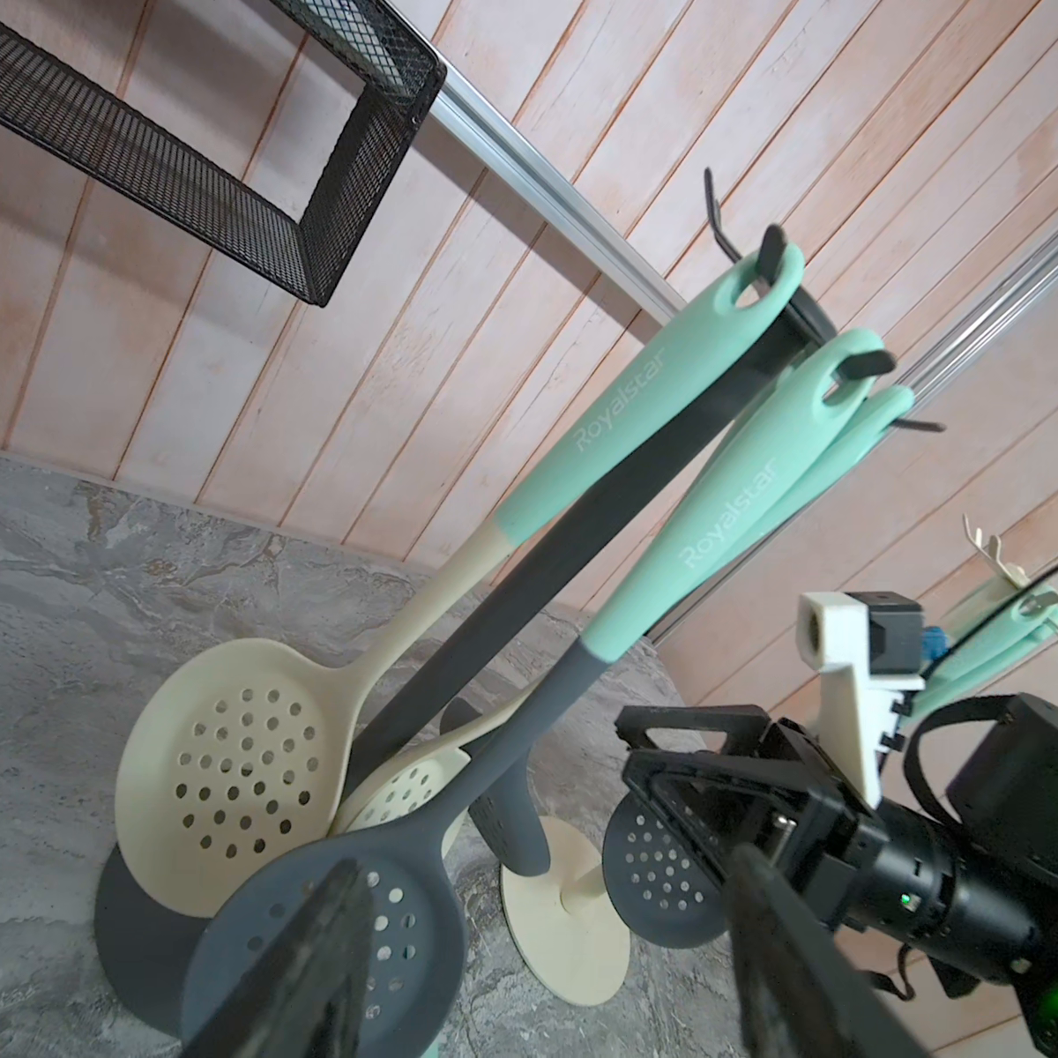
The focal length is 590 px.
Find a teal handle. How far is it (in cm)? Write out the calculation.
Pixel: (786, 435)
Edges: (600, 658), (856, 347)
Apparent size = √((856 - 600)² + (658 - 347)²) = 403 px
Physical size ≈ 10.7 cm
Distance = focal length × physical size / apparent size = 590 × 10.7 / 403 = 15.7 cm
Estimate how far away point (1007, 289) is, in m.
0.738
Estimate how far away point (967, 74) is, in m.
0.553
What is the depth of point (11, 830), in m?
0.298
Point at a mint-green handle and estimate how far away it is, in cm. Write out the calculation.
Pixel: (710, 332)
Edges: (499, 526), (800, 252)
Apparent size = √((800 - 499)² + (526 - 252)²) = 407 px
Physical size ≈ 11.5 cm
Distance = focal length × physical size / apparent size = 590 × 11.5 / 407 = 16.7 cm
